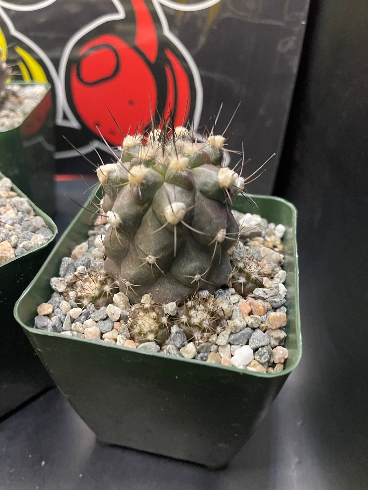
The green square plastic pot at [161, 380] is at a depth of 174 mm.
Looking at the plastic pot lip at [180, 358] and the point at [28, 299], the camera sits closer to the plastic pot lip at [180, 358].
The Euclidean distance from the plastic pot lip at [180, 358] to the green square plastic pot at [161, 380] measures 15 mm.
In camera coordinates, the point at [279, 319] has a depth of 192 mm.
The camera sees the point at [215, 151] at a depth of 188 mm.
